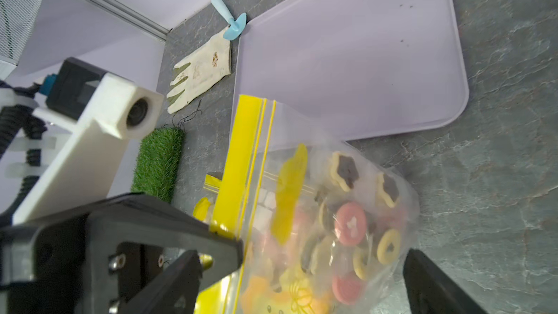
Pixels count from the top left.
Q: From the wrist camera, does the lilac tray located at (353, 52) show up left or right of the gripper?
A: Right.
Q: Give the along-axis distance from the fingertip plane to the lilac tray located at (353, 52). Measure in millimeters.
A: 299 mm.
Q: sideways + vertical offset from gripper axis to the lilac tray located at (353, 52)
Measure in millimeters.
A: 77 mm right, then 26 mm up.
